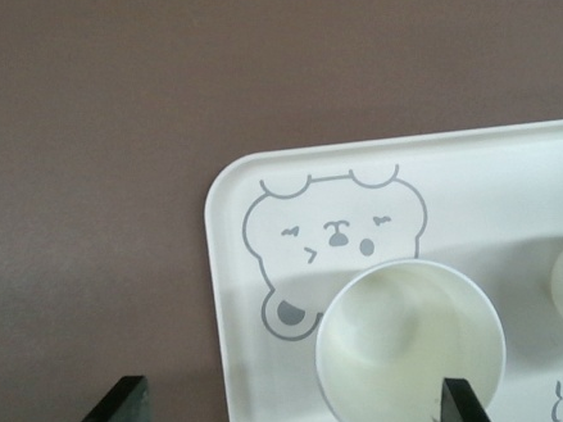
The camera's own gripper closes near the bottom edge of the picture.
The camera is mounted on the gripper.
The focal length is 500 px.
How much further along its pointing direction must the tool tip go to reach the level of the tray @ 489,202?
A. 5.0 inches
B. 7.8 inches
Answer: A
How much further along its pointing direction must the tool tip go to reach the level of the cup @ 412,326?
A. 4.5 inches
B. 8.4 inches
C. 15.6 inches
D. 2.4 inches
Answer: A
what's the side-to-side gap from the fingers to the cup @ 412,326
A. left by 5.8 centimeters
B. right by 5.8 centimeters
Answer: B
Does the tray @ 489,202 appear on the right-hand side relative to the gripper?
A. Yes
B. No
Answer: A
